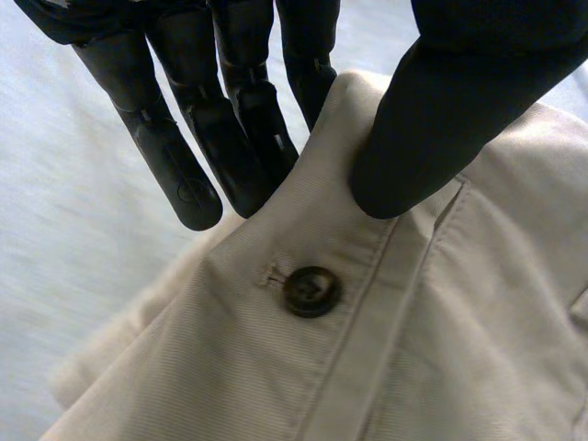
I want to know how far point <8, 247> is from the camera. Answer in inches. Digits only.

19.3

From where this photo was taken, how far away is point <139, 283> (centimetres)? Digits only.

55.6

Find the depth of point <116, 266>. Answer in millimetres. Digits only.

548

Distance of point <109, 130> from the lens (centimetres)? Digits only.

61.9

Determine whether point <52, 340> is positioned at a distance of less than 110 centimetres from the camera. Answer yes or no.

Yes.

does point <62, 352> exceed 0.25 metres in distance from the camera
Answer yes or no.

Yes.

